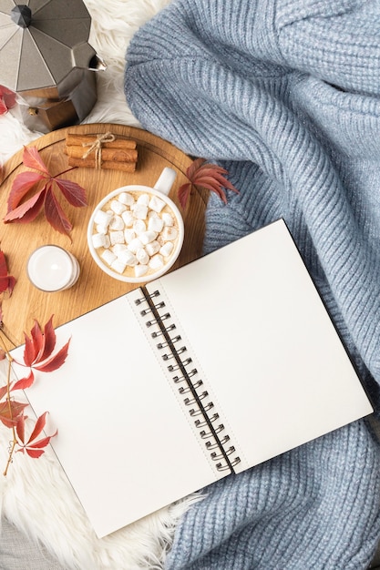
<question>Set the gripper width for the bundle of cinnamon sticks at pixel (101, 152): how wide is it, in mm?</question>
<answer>I'd say 35 millimetres.</answer>
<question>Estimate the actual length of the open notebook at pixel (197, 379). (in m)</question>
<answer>It's 0.30 metres long.</answer>
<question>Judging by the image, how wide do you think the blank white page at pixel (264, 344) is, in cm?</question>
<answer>My estimate is 14 centimetres.</answer>
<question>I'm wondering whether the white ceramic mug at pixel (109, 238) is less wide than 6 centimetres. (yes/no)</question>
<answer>No.</answer>
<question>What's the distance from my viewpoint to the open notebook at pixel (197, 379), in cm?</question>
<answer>88 centimetres from the camera.</answer>
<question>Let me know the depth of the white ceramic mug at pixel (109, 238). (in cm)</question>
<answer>It's 84 centimetres away.</answer>
